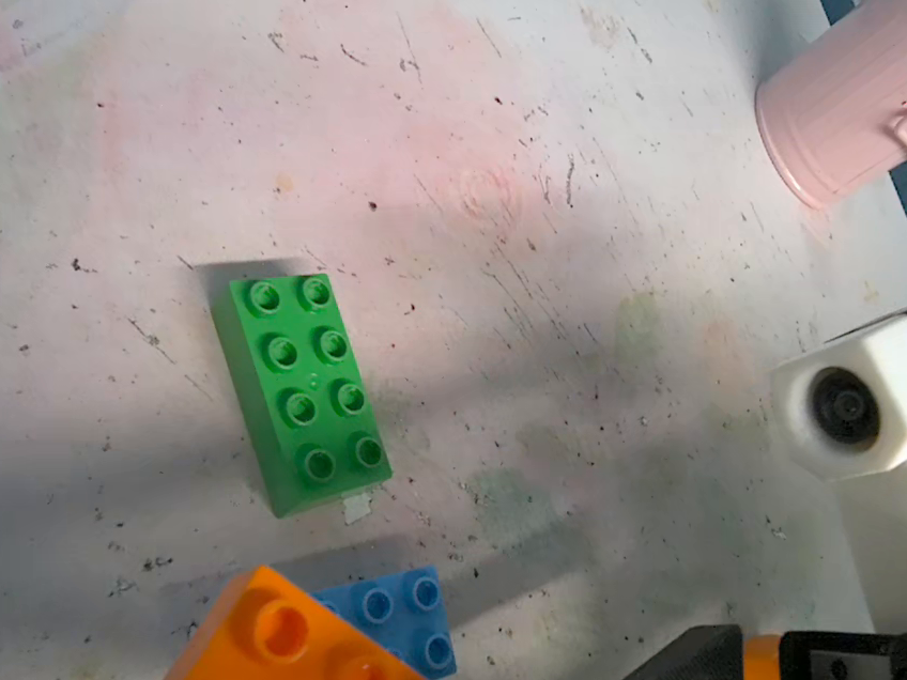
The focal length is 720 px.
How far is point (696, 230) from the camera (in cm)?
38.6
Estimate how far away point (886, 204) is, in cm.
55.9
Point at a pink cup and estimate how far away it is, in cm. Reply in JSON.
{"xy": [888, 86], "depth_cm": 40.7}
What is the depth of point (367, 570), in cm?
22.8
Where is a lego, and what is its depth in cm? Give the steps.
Position in the image: (282, 330)
Endpoints: (266, 279), (334, 499)
Span in pixels = √((334 − 266)² + (499 − 279)²) = 230 px
Actual span ≈ 6.3 cm
Depth = focal length × actual span / span in pixels = 720 × 6.3 / 230 = 19.7 cm
